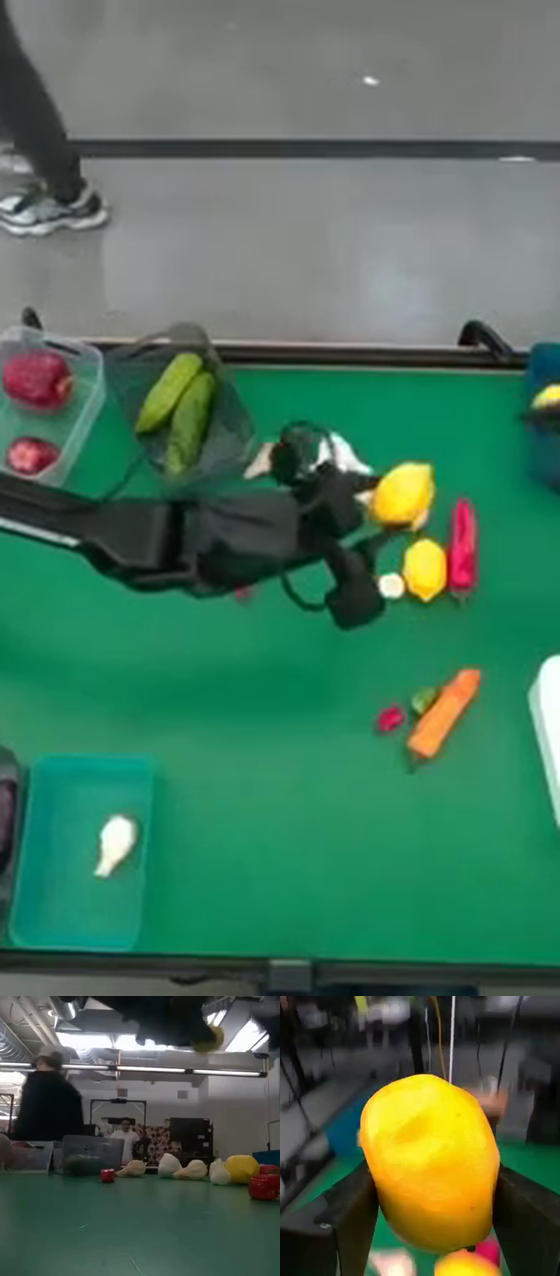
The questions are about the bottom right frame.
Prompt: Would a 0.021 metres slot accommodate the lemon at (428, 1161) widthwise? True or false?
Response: False

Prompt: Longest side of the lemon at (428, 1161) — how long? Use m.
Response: 0.057

